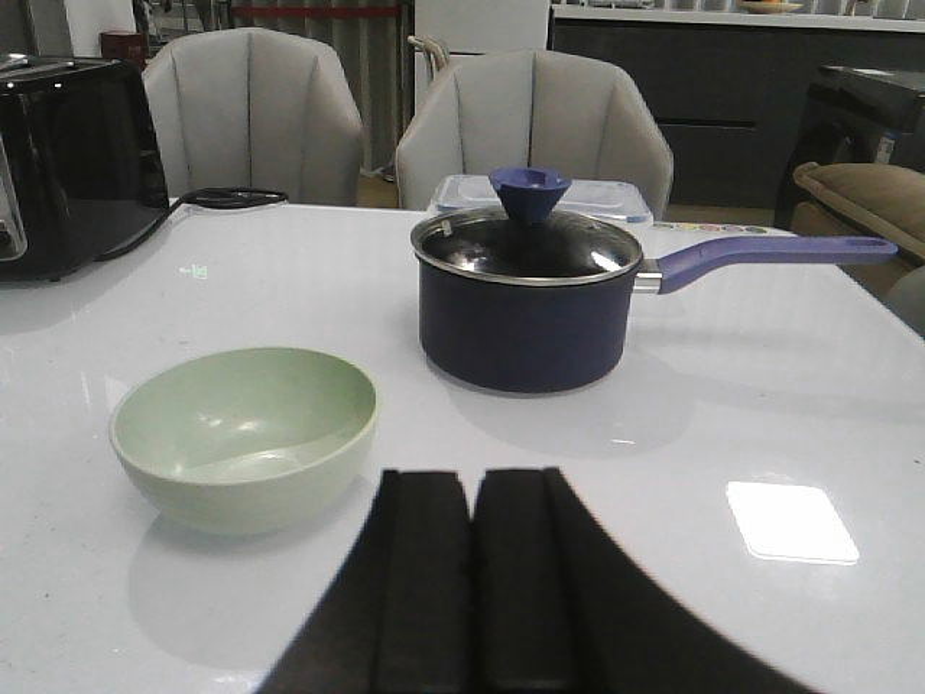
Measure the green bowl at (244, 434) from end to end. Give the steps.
Actual size ≈ 12.2 cm
Endpoints: (116, 453), (372, 430)
Size in the image = √((372 − 116)² + (453 − 430)²) = 257 px
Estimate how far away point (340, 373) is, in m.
0.44
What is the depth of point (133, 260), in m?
0.71
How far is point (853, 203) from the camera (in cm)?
147.3
